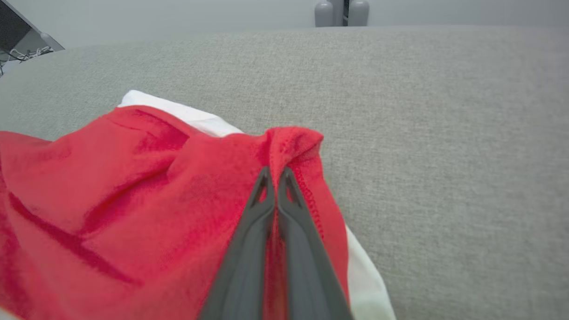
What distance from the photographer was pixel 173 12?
1.850 feet

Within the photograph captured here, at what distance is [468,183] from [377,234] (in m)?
0.065

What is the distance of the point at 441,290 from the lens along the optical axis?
0.116 m

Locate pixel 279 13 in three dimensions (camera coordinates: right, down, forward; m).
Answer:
(-0.012, -0.327, 0.506)

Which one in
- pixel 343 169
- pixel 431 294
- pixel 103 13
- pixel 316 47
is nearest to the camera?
pixel 431 294

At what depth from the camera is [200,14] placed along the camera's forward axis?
550 mm

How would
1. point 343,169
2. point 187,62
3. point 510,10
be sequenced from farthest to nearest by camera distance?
point 510,10
point 187,62
point 343,169

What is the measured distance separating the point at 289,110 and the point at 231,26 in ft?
1.602

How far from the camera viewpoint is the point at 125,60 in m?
0.295

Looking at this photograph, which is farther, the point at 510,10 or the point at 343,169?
the point at 510,10

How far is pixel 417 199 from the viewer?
0.139 metres

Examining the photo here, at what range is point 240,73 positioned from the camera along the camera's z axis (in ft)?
0.749

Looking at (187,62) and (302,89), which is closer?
(302,89)

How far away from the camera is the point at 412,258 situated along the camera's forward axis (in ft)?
0.409

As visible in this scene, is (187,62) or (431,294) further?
(187,62)

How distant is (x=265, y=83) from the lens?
0.695 ft

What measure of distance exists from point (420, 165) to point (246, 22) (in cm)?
54.3

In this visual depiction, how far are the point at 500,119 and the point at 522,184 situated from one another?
0.049 meters

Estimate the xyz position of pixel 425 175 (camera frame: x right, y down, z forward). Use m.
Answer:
(0.089, 0.010, 0.145)

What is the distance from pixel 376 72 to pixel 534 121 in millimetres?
114

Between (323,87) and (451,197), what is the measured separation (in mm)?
123

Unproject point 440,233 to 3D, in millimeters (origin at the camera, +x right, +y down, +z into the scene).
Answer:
(88, 41, 128)

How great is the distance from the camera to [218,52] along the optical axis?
0.860 ft
